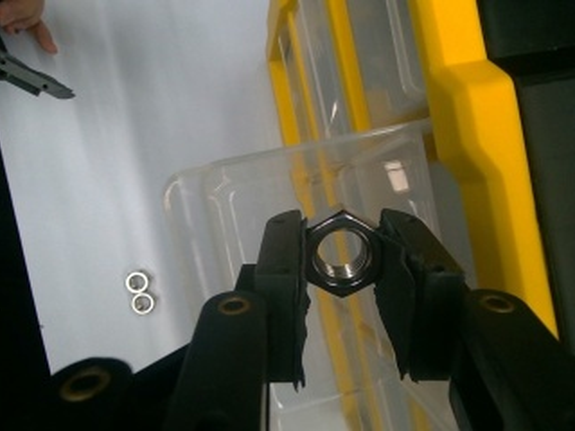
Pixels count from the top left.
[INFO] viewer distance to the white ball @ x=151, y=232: Not in the image.
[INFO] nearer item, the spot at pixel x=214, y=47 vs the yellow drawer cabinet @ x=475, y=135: The yellow drawer cabinet @ x=475, y=135.
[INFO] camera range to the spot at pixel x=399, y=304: 3.4in.
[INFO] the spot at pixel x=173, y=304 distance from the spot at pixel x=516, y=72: 14.4in.
